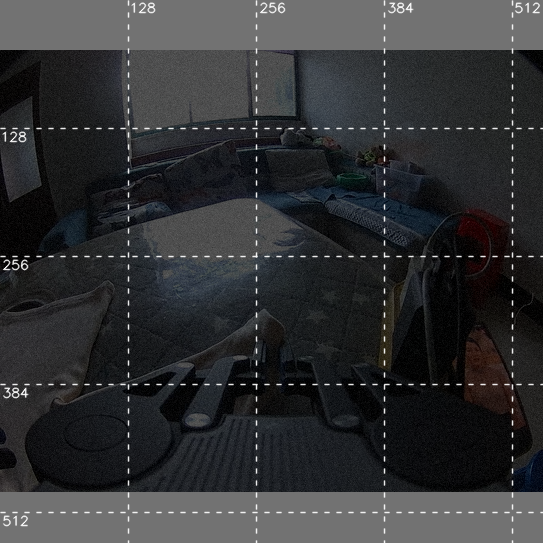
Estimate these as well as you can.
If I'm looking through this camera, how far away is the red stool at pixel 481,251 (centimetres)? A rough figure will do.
118

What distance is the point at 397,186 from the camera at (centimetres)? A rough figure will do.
165

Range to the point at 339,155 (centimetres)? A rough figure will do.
227

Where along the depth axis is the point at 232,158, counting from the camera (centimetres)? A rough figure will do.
186

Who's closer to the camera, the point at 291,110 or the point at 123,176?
point at 123,176

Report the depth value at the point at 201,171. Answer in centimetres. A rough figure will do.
178

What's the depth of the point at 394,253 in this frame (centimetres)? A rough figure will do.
130

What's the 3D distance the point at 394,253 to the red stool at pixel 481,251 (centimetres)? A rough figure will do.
65

